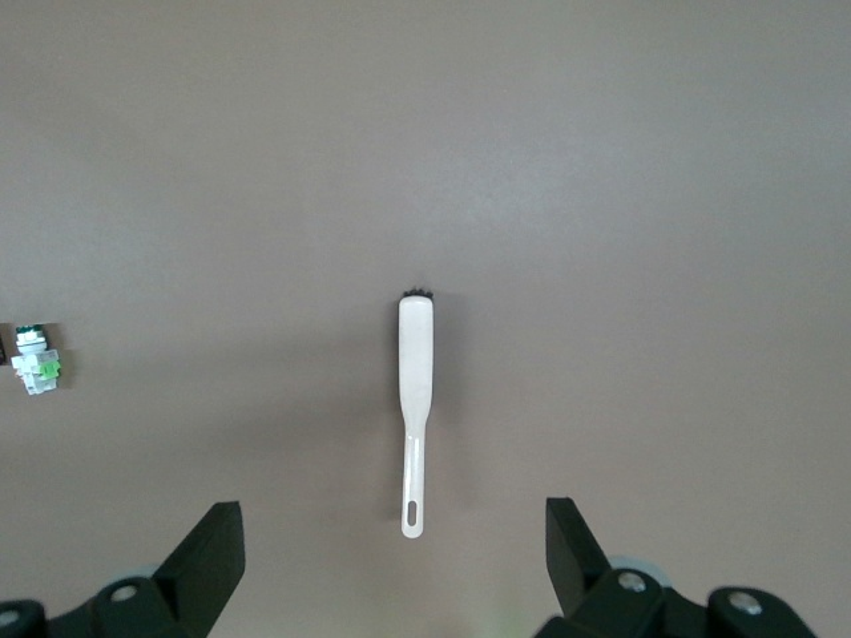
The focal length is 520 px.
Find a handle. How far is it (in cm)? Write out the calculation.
Position in the image: (415, 444)
Opposite edges: (412, 436), (412, 537)
Size in pixels = 537 − 436 = 101 px
True size ≈ 12.7 cm
Distance from the camera = focal length × true size ÷ size in pixels = 520 × 12.7 ÷ 101 = 65.4 cm
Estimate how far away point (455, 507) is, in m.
0.674
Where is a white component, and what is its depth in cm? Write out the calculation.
Position in the image: (415, 309)
Opposite edges: (416, 295), (416, 537)
Size in pixels = 537 − 295 = 242 px
True size ≈ 29.8 cm
Distance from the camera = focal length × true size ÷ size in pixels = 520 × 29.8 ÷ 242 = 64.0 cm
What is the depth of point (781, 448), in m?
0.655
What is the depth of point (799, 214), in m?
0.610
